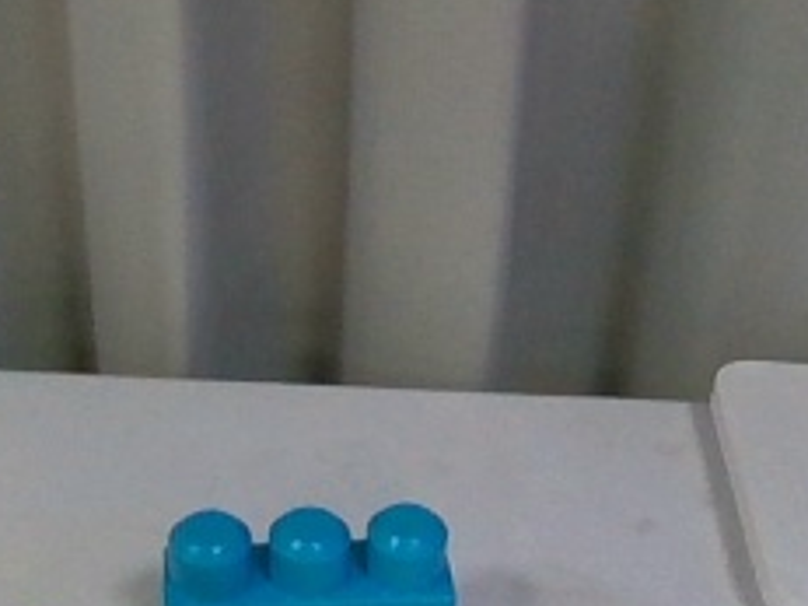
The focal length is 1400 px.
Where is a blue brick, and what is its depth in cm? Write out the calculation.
Pixel: (309, 604)
Edge pixels: (164, 602), (451, 592)
Size in pixels = √((451 - 164)² + (602 - 592)²) = 287 px
Real size ≈ 9.4 cm
Distance from the camera = focal length · real size / size in pixels = 1400 · 9.4 / 287 = 45.9 cm
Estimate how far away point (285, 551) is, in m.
0.45
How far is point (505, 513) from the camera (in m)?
0.58
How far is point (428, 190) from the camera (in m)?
0.64
